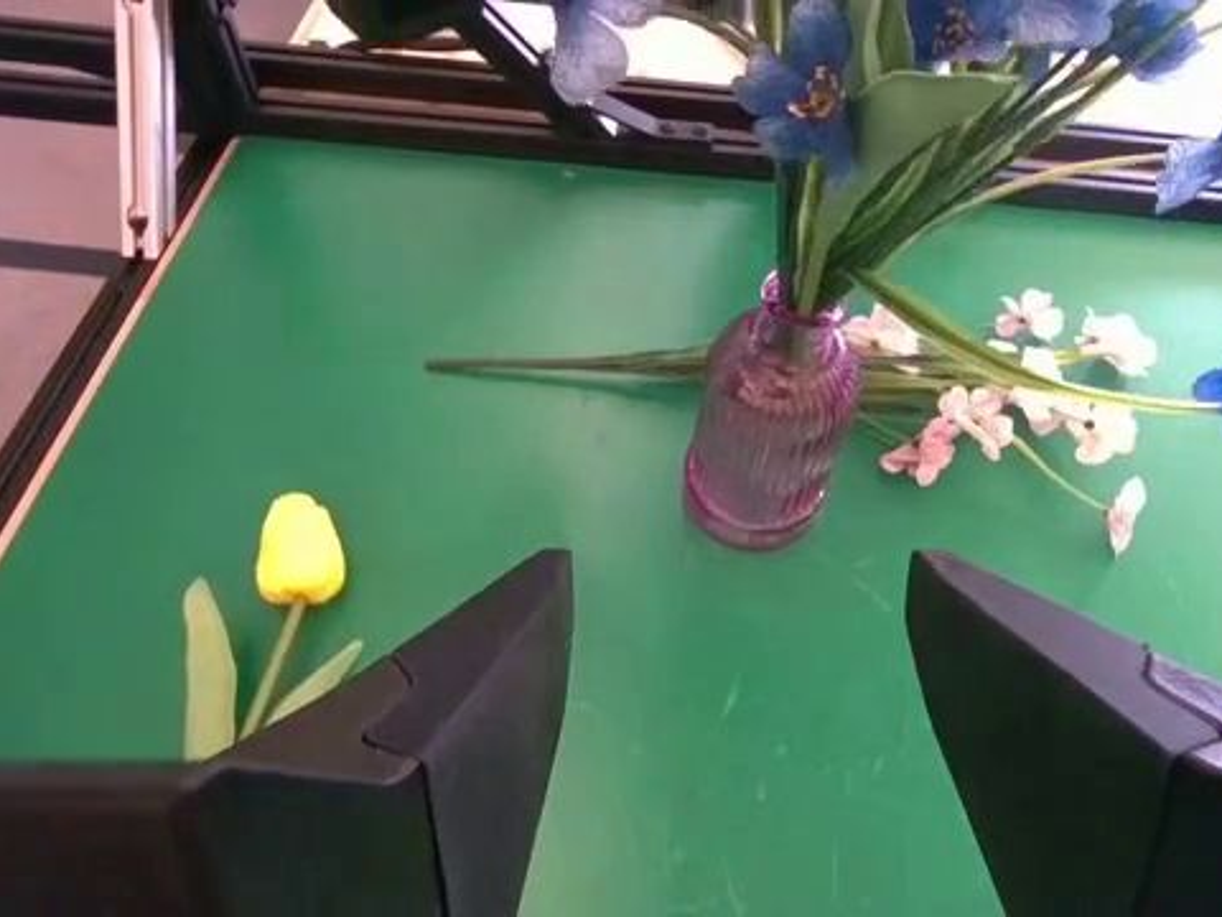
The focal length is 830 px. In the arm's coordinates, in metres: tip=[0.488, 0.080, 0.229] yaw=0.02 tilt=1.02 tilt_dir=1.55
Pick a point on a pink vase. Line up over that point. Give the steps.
Pink vase: pixel (780, 373)
Spot straight below the gripper: (674, 901)
Gap right in the image ≈ 0.031 m
Gap up in the image ≈ 0.150 m
Image right, in the arm's axes = (cos(yaw), sin(yaw)) = (cos(0.02), sin(0.02)) = (1.000, 0.020)
Image up, in the arm's axes = (-sin(yaw), cos(yaw)) = (-0.020, 1.000)
Move = gap right × image right + gap up × image up = 0.031 × (1.000, 0.020) + 0.150 × (-0.020, 1.000) = (0.028, 0.151) m
New position = tip + move = (0.488, 0.080) + (0.028, 0.151) = (0.516, 0.231) m
Length of the move = √(0.028² + 0.151²) = 0.154 m
Already lined up (within 0.02 m)? 0.154 ≥ 0.02, so no
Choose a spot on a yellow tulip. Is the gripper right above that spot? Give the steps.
Yellow tulip: pixel (299, 546)
Spot straight below the gripper: (674, 901)
Gap right in the image ≈ -0.149 m
Gap up in the image ≈ 0.113 m
Image right, in the arm's axes = (cos(yaw), sin(yaw)) = (cos(0.02), sin(0.02)) = (1.000, 0.020)
Image up, in the arm's axes = (-sin(yaw), cos(yaw)) = (-0.020, 1.000)
Move = gap right × image right + gap up × image up = -0.149 × (1.000, 0.020) + 0.113 × (-0.020, 1.000) = (-0.151, 0.110) m
New position = tip + move = (0.488, 0.080) + (-0.151, 0.110) = (0.337, 0.190) m
Length of the move = √((-0.151)² + 0.110²) = 0.187 m
Lined up (within 0.02 m)? 0.187 ≥ 0.02, so no
